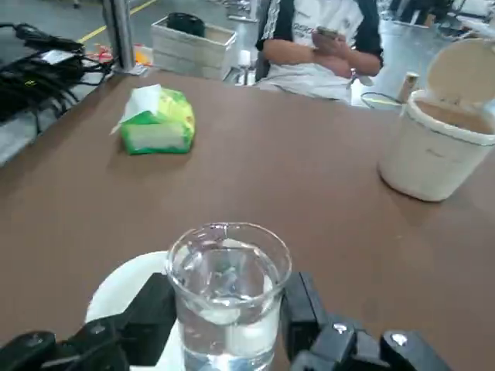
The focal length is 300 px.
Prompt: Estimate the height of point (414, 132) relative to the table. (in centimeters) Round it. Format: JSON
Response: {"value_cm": 11}

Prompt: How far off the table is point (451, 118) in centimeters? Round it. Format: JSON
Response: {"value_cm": 11}

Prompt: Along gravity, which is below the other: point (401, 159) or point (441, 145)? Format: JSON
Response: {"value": "point (401, 159)"}

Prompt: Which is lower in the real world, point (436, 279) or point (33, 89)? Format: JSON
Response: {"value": "point (436, 279)"}

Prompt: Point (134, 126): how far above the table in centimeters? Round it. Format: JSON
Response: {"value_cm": 5}

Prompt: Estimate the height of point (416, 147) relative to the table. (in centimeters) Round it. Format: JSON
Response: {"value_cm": 9}

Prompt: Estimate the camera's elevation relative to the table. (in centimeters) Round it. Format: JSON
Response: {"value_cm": 30}

